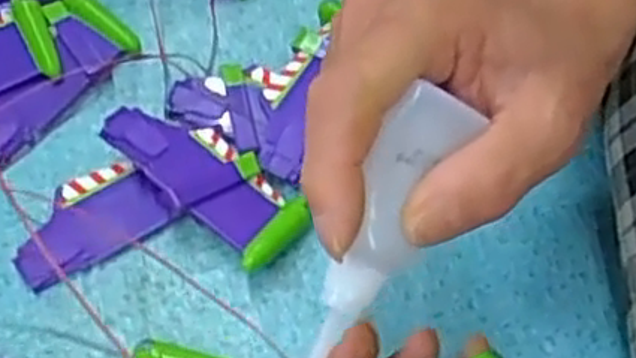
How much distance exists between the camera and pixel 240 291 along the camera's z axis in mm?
406

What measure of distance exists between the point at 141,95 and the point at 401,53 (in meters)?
0.22

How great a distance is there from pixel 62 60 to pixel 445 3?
0.24 metres

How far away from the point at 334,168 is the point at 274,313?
167 mm

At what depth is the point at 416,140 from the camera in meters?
0.26

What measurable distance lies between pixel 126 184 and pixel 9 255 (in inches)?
2.21

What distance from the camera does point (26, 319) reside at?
1.307 ft

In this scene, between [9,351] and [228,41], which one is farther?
[228,41]

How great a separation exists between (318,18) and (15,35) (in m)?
0.14

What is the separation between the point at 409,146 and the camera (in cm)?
25.5

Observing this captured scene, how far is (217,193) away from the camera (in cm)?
40.5

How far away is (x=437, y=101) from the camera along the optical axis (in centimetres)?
25.8

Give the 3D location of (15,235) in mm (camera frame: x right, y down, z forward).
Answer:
(-127, 24, 413)

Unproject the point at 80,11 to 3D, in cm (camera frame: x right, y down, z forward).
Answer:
(-10.8, -7.6, 44.7)

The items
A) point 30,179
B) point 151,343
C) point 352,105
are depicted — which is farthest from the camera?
point 30,179

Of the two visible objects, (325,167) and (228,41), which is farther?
(228,41)

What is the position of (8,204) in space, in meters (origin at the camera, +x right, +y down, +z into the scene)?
(-0.132, 0.011, 0.420)

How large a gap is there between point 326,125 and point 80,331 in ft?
0.64

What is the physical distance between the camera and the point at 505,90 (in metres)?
0.27

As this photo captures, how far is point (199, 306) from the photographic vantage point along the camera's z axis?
0.40 m

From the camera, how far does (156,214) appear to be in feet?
1.35

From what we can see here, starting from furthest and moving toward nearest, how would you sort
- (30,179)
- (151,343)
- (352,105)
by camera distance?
1. (30,179)
2. (151,343)
3. (352,105)
